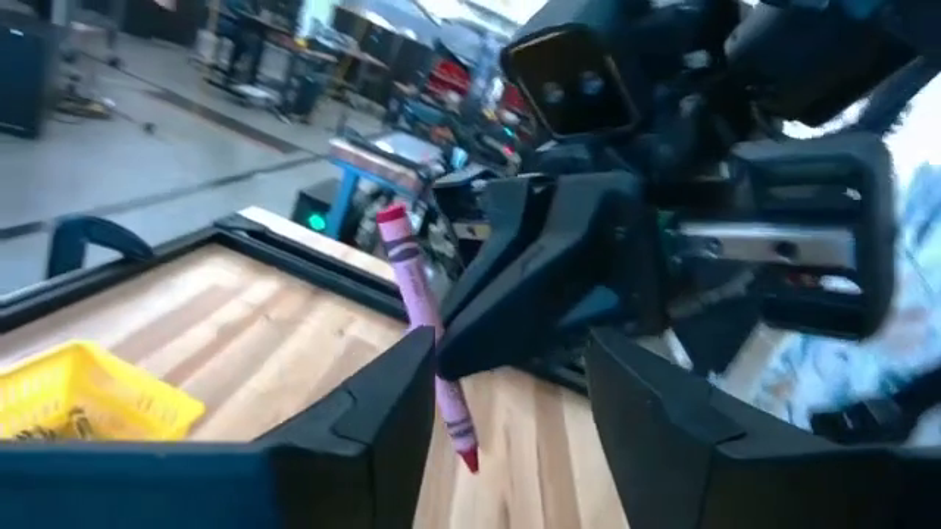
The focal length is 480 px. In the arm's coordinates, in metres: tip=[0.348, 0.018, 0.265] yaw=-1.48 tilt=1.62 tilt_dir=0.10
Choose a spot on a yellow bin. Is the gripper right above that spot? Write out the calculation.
Yellow bin: pixel (138, 410)
Going straight down, the gripper lands: below the picture
Gap right in the picture ≈ -0.183 m
Gap up in the picture ≈ 0.199 m
Picture right, in the arm's axes = (cos(yaw), sin(yaw)) = (cos(-1.48), sin(-1.48)) = (0.091, -0.996)
Picture up, in the arm's axes = (-sin(yaw), cos(yaw)) = (0.996, 0.091)
Move = gap right × picture right + gap up × picture up = -0.183 × (0.091, -0.996) + 0.199 × (0.996, 0.091) = (0.182, 0.200) m
New position = tip + move = (0.348, 0.018) + (0.182, 0.200) = (0.530, 0.218) m
Distance to move = √(0.182² + 0.200²) = 0.270 m
Lined up (within 0.02 m)? 0.270 ≥ 0.02, so no
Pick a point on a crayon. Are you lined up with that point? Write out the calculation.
Crayon: pixel (403, 252)
Going straight down, the gripper lands: below the picture
Gap right in the picture ≈ -0.033 m
Gap up in the picture ≈ 0.029 m
Picture right, in the arm's axes = (cos(yaw), sin(yaw)) = (cos(-1.48), sin(-1.48)) = (0.091, -0.996)
Picture up, in the arm's axes = (-sin(yaw), cos(yaw)) = (0.996, 0.091)
Move = gap right × picture right + gap up × picture up = -0.033 × (0.091, -0.996) + 0.029 × (0.996, 0.091) = (0.026, 0.036) m
New position = tip + move = (0.348, 0.018) + (0.026, 0.036) = (0.374, 0.054) m
Distance to move = √(0.026² + 0.036²) = 0.044 m
Lined up (within 0.02 m)? 0.044 ≥ 0.02, so no
